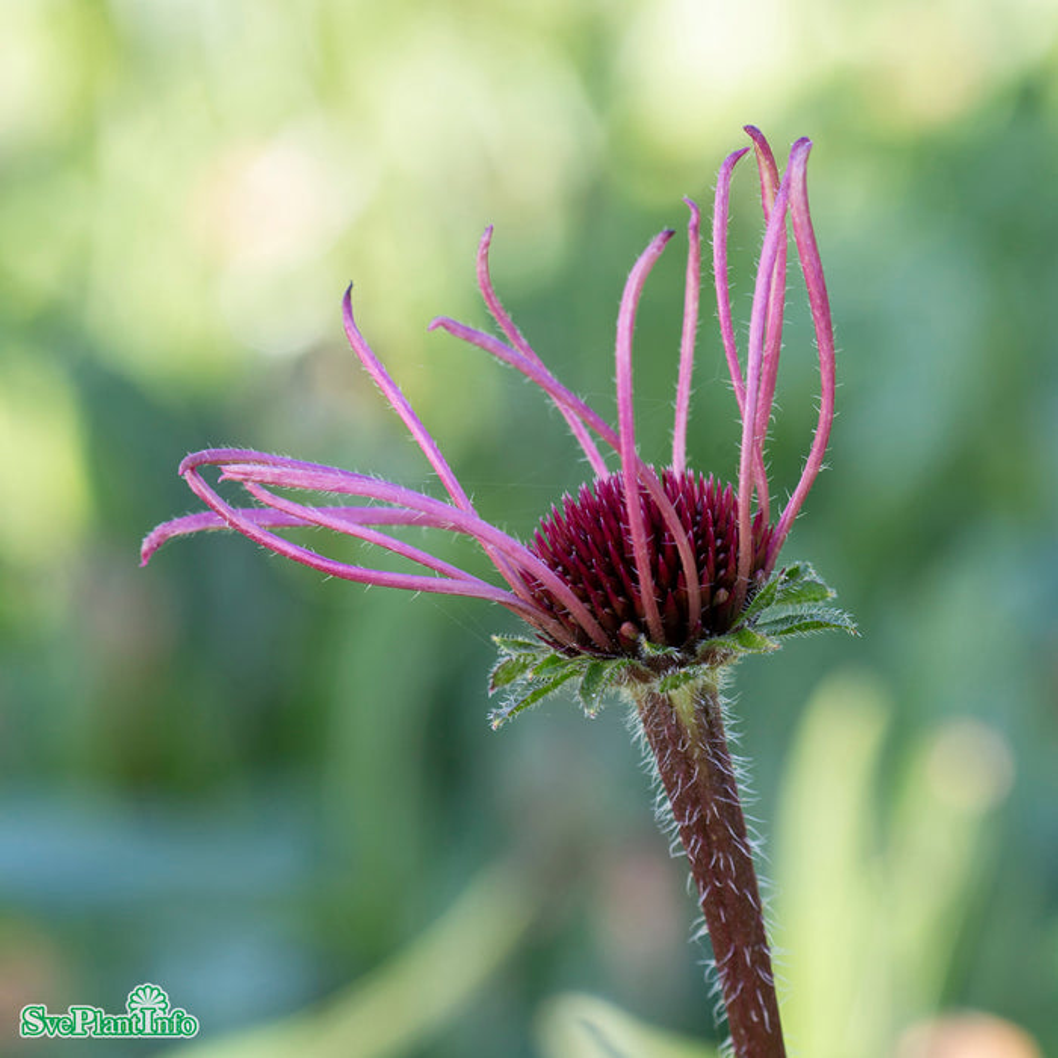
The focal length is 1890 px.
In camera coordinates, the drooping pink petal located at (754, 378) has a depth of 6.3 in.
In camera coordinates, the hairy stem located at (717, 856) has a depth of 6.4 in.
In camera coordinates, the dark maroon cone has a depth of 7.8 in.
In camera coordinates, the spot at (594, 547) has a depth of 7.8 in.
